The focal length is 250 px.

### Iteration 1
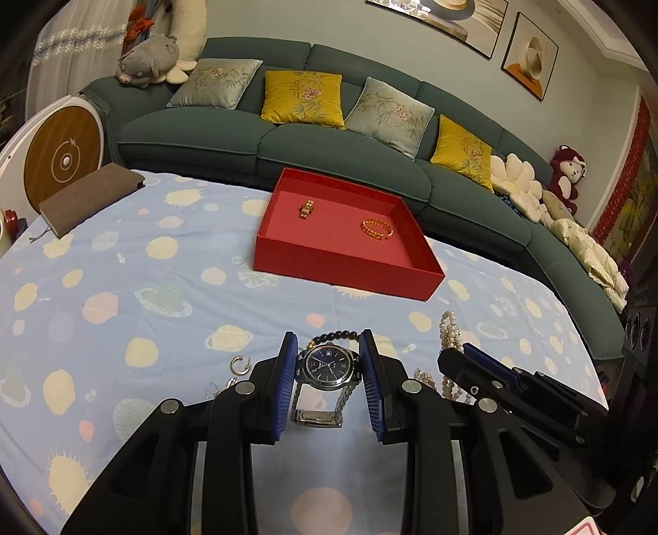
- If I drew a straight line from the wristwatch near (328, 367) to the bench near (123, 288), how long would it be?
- roughly 0.244 m
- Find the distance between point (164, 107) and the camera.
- roughly 0.890 m
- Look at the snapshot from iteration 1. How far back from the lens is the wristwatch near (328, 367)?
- roughly 0.110 m
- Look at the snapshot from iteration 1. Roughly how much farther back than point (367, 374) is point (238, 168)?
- roughly 0.760 m

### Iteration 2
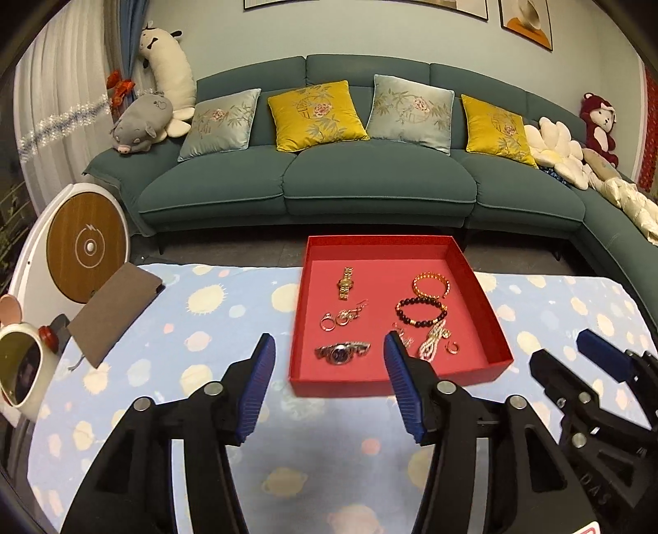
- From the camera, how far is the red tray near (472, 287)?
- roughly 0.312 m
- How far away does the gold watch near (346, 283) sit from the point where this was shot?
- roughly 0.364 m
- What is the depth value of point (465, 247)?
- roughly 1.007 m
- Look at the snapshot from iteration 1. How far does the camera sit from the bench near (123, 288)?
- roughly 0.209 m
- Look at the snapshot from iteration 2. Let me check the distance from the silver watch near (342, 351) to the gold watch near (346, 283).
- roughly 0.117 m
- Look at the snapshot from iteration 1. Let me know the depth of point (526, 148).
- roughly 1.323 m
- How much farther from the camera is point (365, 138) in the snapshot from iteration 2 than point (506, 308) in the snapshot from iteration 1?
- 0.636 m
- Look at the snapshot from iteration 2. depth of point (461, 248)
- roughly 1.006 m
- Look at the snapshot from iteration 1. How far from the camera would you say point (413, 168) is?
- roughly 0.967 m
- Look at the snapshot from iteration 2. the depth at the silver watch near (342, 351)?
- roughly 0.274 m
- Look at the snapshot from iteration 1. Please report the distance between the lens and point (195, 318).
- roughly 0.219 m
